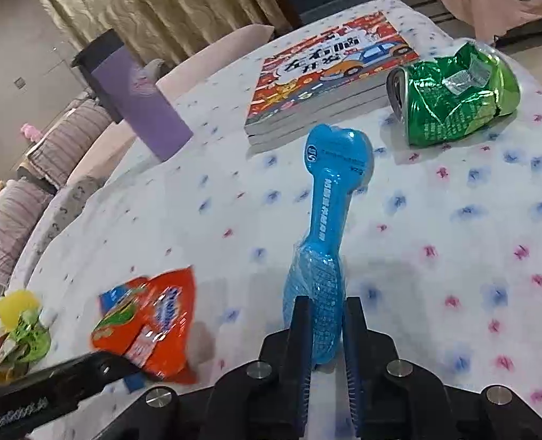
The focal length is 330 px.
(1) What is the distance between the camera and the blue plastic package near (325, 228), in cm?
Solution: From the look of it, the blue plastic package near (325, 228) is 11.5 centimetres from the camera.
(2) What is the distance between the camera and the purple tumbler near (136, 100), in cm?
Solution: From the look of it, the purple tumbler near (136, 100) is 37.2 centimetres from the camera.
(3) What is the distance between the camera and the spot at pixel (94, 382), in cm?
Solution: From the look of it, the spot at pixel (94, 382) is 13.1 centimetres from the camera.
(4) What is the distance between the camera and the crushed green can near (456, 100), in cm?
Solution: From the look of it, the crushed green can near (456, 100) is 16.1 centimetres from the camera.
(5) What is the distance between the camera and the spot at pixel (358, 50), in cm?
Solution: From the look of it, the spot at pixel (358, 50) is 27.6 centimetres from the camera.
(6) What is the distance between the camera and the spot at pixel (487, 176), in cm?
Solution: From the look of it, the spot at pixel (487, 176) is 14.7 centimetres from the camera.
